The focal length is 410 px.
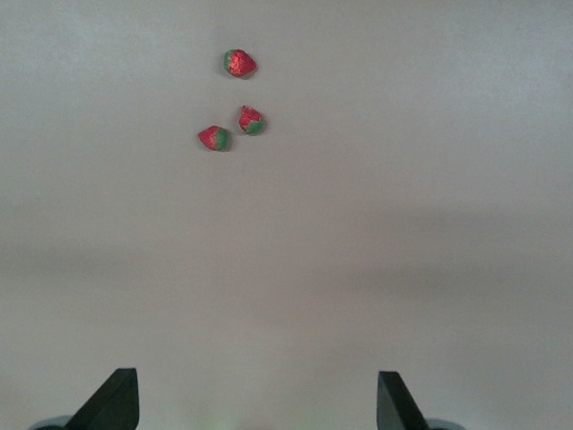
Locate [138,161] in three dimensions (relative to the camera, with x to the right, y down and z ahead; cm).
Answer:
(-20.2, -7.2, 56.0)

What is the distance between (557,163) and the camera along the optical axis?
569mm

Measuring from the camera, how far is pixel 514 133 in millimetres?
557

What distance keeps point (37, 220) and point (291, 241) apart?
363mm

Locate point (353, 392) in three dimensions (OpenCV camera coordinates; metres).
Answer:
(0.110, 0.293, 0.658)

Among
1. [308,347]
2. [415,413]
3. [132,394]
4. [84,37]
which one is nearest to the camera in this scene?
[415,413]

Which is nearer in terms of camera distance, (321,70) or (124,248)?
(321,70)

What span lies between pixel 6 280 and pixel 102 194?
0.674 feet

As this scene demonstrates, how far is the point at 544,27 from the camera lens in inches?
20.62

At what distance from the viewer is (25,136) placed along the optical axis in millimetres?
549

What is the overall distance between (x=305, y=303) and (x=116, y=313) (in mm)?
290

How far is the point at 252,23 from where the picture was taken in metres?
0.52

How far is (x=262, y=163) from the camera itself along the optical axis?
563mm

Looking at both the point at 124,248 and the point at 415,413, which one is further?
the point at 124,248

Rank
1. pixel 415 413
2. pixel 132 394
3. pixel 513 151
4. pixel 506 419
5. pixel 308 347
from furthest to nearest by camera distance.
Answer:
pixel 506 419, pixel 308 347, pixel 513 151, pixel 132 394, pixel 415 413

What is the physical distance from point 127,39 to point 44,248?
1.036 ft

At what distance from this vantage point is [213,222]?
58.3cm

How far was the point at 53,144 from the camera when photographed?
21.73 inches

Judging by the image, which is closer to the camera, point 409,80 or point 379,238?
point 409,80

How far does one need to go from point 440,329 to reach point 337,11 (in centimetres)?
48.4

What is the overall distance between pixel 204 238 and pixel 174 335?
0.17 metres

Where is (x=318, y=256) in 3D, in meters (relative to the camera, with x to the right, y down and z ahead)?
(0.047, 0.061, 0.597)

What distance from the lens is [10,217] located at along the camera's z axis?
0.58m
